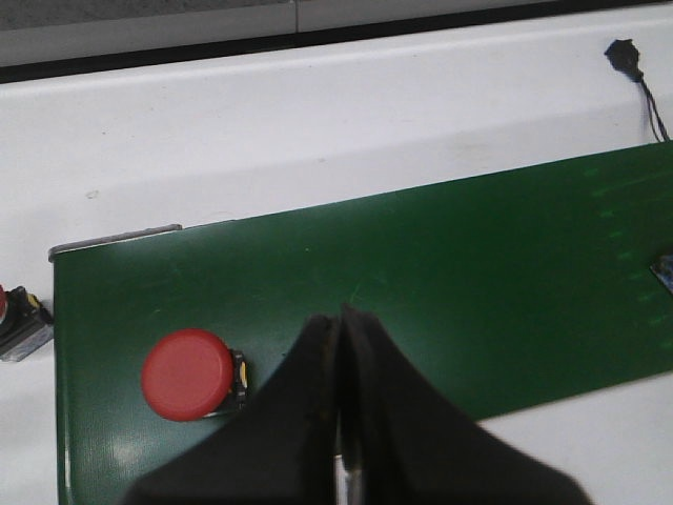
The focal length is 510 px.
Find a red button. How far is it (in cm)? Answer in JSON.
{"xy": [187, 368], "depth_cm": 23.7}
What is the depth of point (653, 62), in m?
0.476
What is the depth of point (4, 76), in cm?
43.1
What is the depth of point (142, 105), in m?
0.430
